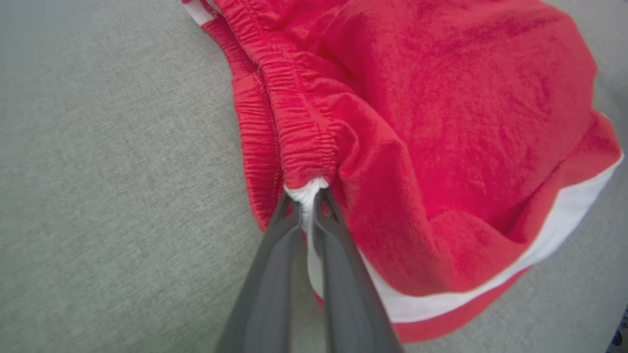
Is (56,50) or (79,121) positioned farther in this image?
(56,50)

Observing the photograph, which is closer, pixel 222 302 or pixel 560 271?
pixel 222 302

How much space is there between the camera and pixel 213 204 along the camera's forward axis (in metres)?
0.120

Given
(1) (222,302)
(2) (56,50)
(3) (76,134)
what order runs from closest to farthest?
(1) (222,302) < (3) (76,134) < (2) (56,50)

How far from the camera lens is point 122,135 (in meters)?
0.132

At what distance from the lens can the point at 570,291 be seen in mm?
128

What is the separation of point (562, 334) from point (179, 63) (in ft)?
0.918

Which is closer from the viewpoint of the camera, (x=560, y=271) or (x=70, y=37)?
(x=560, y=271)

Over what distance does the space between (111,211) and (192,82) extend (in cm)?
8.6

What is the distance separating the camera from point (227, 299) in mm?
106

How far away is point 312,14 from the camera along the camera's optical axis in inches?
5.65

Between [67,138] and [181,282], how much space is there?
0.108m

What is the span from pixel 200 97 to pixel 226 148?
0.040 meters

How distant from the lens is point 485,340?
0.116 metres

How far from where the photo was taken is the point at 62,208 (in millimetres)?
114

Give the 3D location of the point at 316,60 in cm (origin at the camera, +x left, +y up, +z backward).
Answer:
(-0.2, 6.1, -13.2)

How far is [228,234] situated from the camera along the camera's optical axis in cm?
11.6

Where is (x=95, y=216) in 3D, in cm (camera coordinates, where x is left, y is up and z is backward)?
(10.6, -2.3, -11.3)

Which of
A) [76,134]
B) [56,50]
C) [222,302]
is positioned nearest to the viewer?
[222,302]

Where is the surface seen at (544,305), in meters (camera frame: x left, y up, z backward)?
(-0.130, -0.076, -0.125)

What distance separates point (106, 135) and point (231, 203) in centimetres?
8.4

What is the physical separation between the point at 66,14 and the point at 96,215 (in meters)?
0.197

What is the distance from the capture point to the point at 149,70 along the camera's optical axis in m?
0.153
